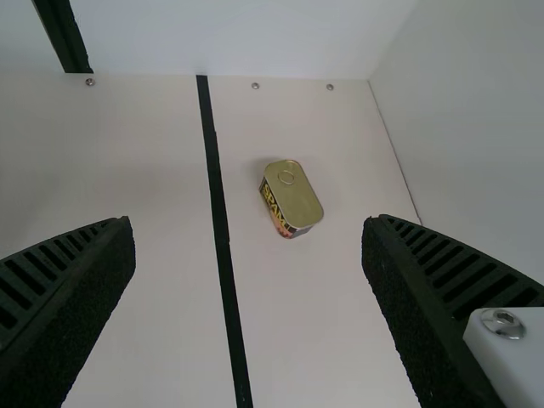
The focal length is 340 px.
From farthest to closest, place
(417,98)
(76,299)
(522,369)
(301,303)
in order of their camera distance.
1. (417,98)
2. (301,303)
3. (76,299)
4. (522,369)

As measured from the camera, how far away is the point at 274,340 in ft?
1.317

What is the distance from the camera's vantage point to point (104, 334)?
365mm

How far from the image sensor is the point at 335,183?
20.57 inches

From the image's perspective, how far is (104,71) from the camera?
1.687ft

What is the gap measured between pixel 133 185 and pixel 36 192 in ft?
0.378

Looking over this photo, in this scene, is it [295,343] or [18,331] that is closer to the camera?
[18,331]

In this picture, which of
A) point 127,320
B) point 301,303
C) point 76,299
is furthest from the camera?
point 301,303

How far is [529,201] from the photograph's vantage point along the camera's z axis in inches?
14.48

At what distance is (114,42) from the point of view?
473mm

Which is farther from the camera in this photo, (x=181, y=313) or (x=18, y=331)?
(x=181, y=313)

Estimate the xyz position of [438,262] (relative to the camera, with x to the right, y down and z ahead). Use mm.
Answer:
(42, 15, 85)

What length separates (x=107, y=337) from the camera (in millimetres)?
364

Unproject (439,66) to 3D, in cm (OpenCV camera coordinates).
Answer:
(24.0, -19.6, 47.4)

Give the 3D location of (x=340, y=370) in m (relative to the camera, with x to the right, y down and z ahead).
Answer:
(0.082, 0.203, 0.403)

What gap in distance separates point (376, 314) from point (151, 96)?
45.9 cm

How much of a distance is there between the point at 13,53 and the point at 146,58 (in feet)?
0.571

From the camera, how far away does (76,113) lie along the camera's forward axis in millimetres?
476

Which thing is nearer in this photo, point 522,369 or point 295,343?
point 522,369

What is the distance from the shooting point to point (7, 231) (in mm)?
389

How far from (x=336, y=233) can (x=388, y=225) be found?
386 mm

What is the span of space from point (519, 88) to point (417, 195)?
20.7 centimetres

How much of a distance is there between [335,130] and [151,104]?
0.300m
